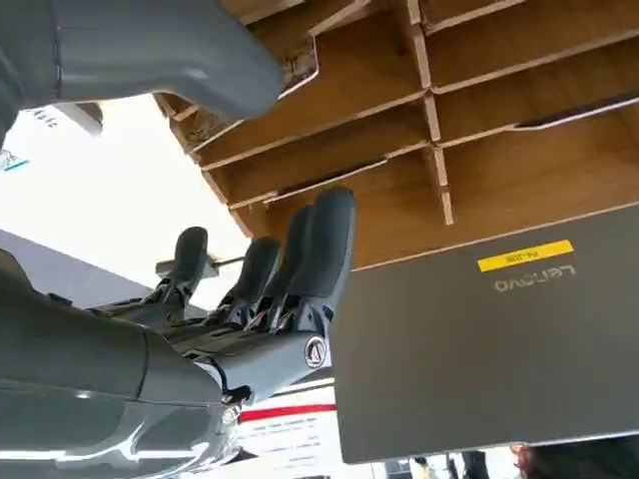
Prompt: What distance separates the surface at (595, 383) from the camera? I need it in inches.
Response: 12.6 inches

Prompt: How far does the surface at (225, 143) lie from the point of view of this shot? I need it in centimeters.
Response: 19.8 centimeters

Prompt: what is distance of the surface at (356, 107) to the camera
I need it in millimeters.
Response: 191 millimeters

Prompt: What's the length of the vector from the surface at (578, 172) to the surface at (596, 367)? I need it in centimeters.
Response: 16.8 centimeters

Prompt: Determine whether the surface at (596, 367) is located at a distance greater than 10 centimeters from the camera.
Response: yep

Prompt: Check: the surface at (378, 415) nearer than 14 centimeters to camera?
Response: nope

